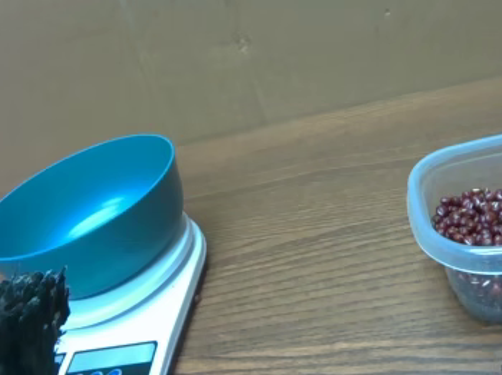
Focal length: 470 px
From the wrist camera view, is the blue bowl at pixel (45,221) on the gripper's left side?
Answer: Yes.
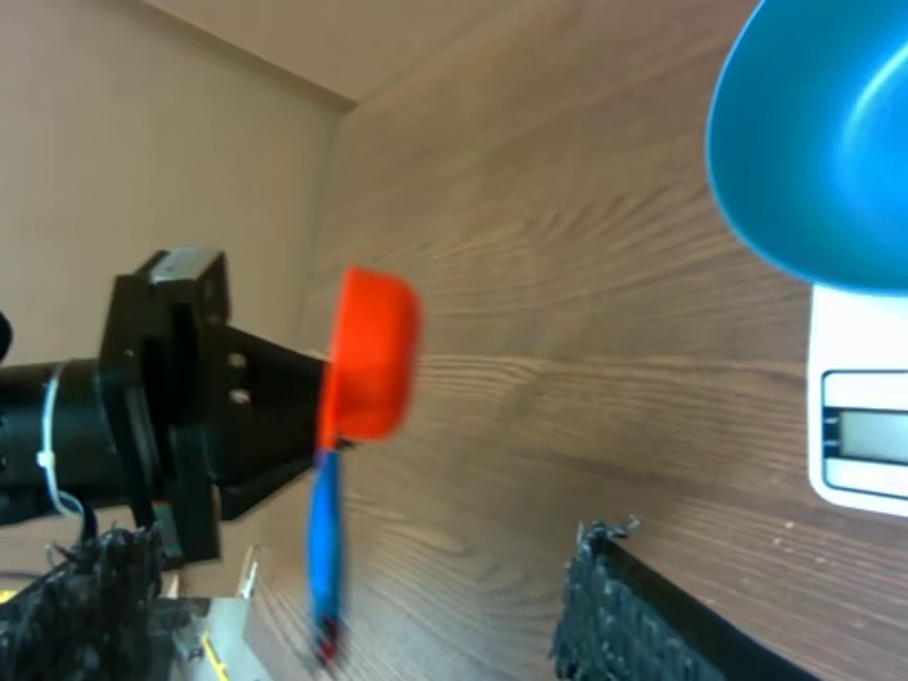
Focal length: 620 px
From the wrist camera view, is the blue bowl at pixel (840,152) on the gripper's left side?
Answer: No.
